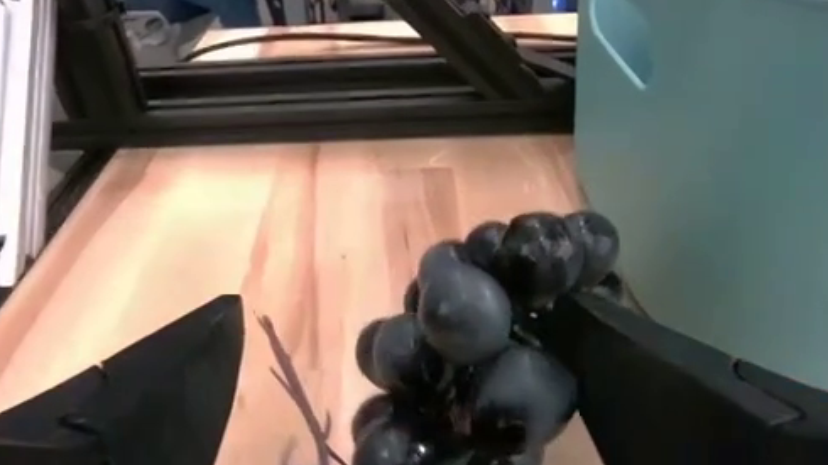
wrist view, how much up or down to line the jaws with the round teal bowl at (735, 151) (cm)? Answer in JSON. Positive means up. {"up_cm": 2.7}
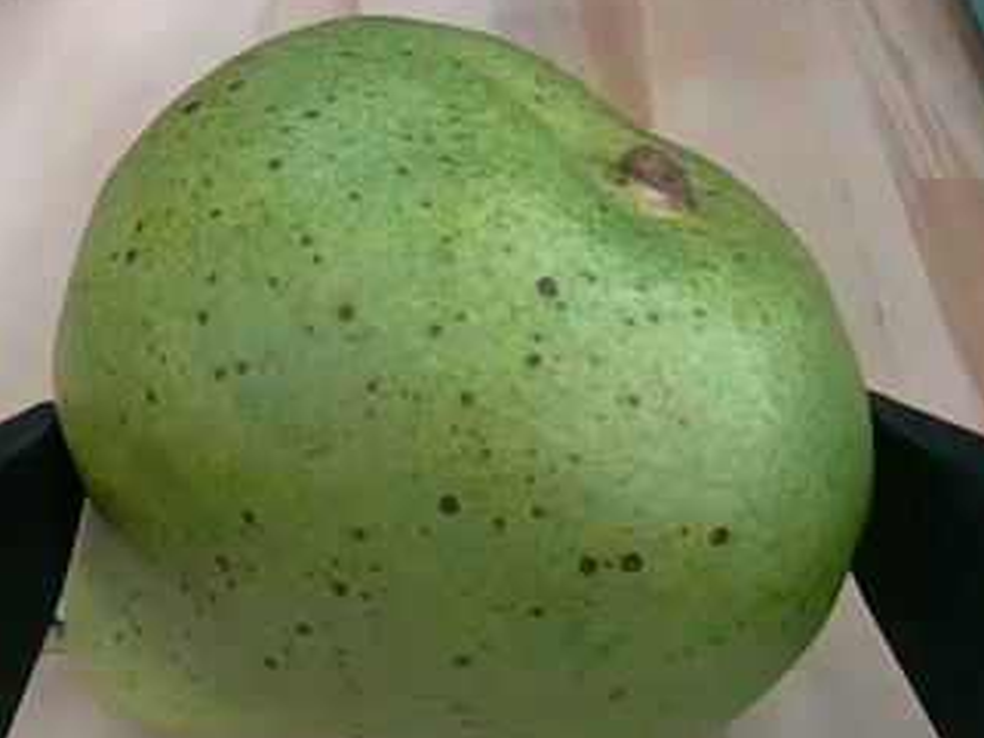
wrist view, how much up or down to line the jaws with the green speckled pear (cm)? Answer in JSON. Positive means up. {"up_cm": 2.1}
